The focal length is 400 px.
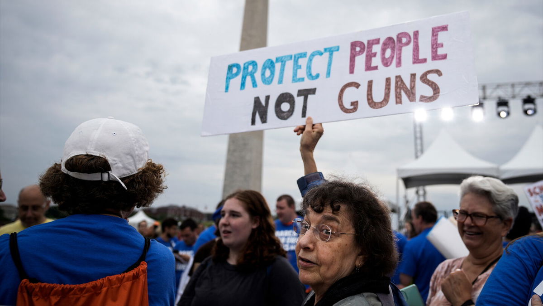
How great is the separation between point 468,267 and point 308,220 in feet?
3.58

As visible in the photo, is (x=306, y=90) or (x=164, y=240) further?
(x=164, y=240)

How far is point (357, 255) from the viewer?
1348 mm

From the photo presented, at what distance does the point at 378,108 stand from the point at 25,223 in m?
3.06

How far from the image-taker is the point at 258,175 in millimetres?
9945

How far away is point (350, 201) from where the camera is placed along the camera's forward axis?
1.40 m

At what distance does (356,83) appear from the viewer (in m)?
2.05

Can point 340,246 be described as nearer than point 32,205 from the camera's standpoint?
Yes

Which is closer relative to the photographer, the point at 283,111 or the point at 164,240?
the point at 283,111

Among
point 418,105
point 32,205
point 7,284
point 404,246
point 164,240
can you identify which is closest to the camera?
point 7,284

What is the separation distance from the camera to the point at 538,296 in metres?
1.19

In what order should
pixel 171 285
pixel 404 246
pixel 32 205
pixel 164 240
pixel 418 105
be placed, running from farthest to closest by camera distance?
pixel 164 240 > pixel 404 246 > pixel 32 205 > pixel 418 105 > pixel 171 285

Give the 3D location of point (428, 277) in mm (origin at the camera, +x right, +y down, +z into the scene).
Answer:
(1377, 1093, 3547)

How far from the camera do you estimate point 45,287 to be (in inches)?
42.6

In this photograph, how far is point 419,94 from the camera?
1.86 meters

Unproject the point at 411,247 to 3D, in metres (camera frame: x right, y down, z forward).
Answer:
(1.28, 0.86, 3.69)

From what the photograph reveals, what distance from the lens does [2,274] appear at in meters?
1.09

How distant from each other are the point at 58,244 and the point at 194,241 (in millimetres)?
5168

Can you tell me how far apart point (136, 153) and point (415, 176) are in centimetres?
910

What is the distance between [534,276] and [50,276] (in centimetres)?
147

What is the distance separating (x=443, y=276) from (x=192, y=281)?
1424 mm

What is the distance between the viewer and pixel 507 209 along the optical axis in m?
1.99

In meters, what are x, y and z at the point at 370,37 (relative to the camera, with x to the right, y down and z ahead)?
(0.51, -0.59, 2.08)
